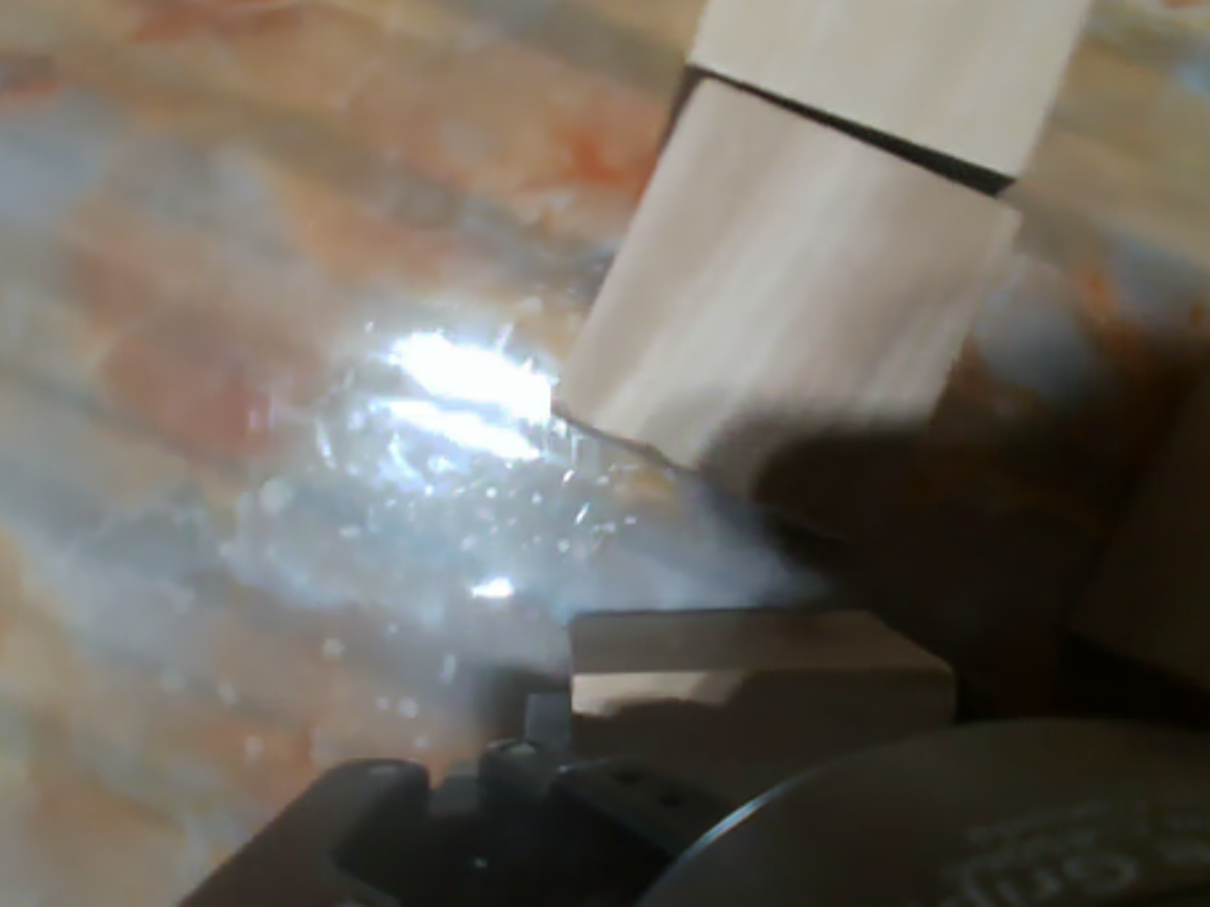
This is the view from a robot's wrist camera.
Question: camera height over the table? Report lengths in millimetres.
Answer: 257 millimeters

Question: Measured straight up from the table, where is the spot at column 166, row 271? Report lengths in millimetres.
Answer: 0 millimeters

